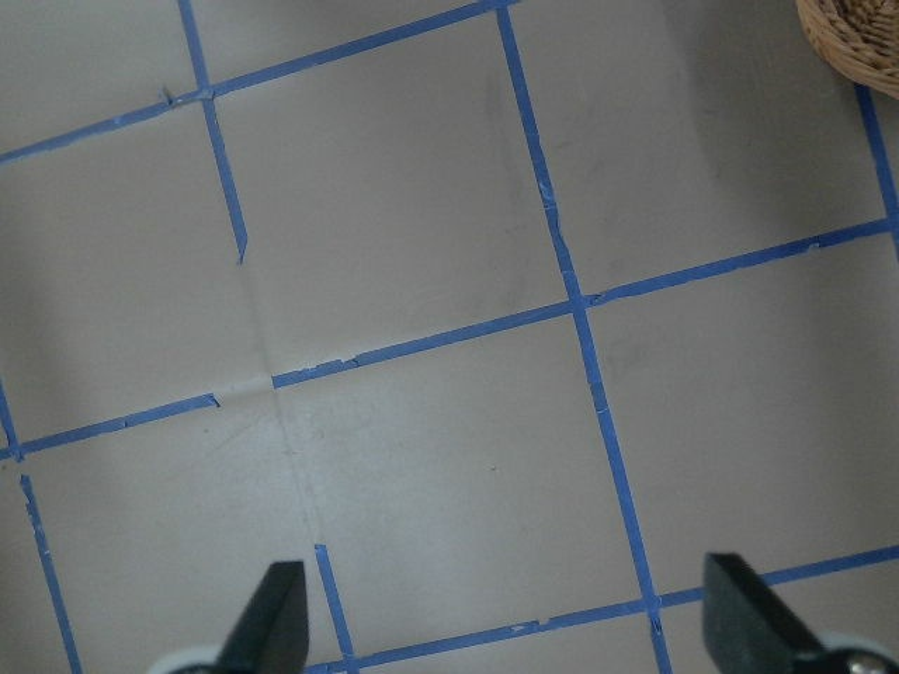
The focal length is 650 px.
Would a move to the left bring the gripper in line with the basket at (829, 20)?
no
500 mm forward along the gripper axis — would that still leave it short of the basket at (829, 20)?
no
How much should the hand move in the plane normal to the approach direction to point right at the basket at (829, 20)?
222 mm to the right, 227 mm up
